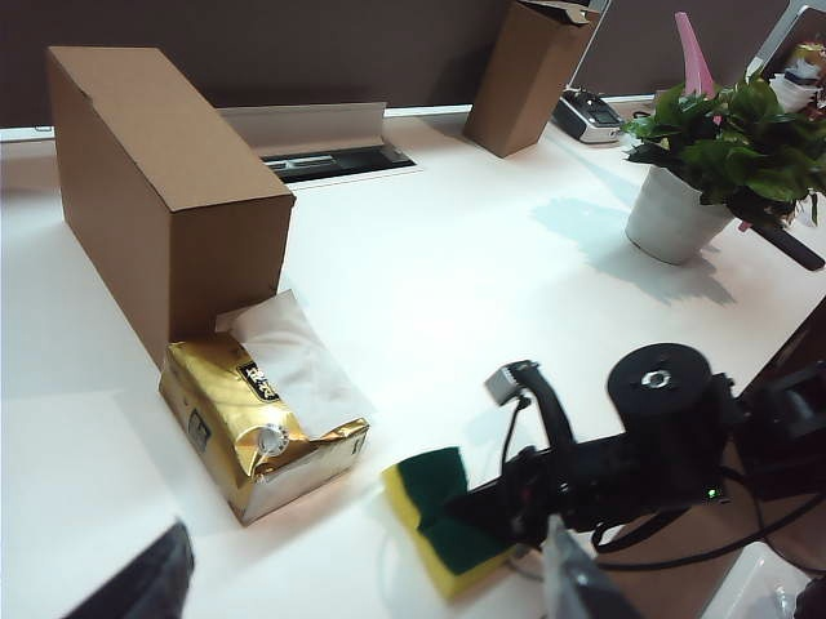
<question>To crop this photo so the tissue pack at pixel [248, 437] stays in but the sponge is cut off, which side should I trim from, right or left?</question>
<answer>right</answer>
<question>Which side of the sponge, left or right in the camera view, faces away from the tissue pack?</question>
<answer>right</answer>
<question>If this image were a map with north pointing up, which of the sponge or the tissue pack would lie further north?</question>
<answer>the tissue pack</answer>
